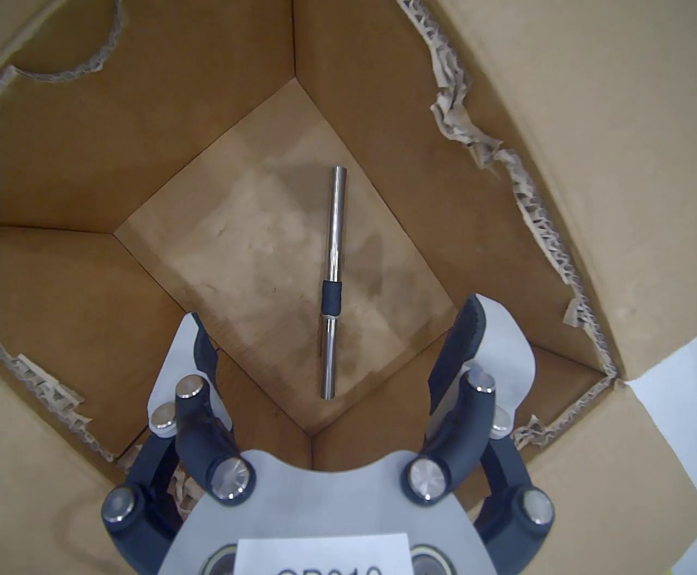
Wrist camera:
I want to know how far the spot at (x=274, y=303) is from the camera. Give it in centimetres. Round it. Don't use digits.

Twenty-six centimetres

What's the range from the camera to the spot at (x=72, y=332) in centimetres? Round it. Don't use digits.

Fifteen centimetres

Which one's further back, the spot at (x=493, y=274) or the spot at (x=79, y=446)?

The spot at (x=493, y=274)

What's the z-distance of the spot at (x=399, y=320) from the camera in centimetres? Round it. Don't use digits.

Twenty-eight centimetres

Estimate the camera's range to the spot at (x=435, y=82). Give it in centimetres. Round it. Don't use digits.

Eleven centimetres

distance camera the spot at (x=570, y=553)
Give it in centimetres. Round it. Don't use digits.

Fourteen centimetres

